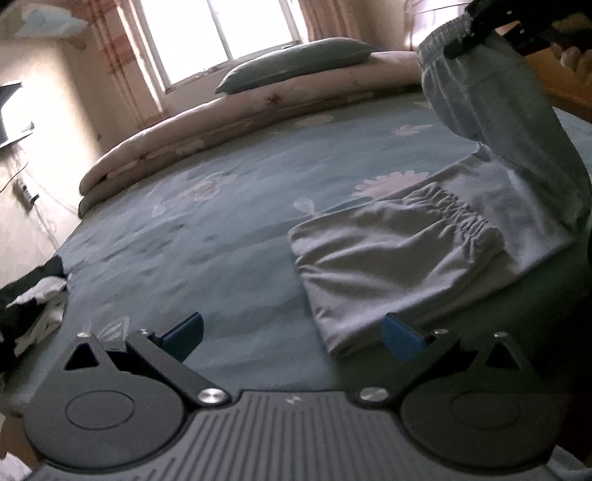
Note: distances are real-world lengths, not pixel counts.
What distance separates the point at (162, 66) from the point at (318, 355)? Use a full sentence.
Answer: The real-world distance between the point at (162, 66) and the point at (318, 355) is approximately 294.4 cm.
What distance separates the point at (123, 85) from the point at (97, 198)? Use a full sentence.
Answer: The real-world distance between the point at (123, 85) and the point at (97, 198) is approximately 172.7 cm.
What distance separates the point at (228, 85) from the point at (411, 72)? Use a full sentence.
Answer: The real-world distance between the point at (228, 85) and the point at (411, 72) is approximately 76.1 cm.
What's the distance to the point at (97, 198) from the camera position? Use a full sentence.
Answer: The z-distance from the camera to the point at (97, 198) is 103.2 cm.
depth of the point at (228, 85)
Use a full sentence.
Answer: Seen from the camera, the point at (228, 85) lies at a depth of 95.6 cm.
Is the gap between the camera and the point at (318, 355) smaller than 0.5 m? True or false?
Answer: true
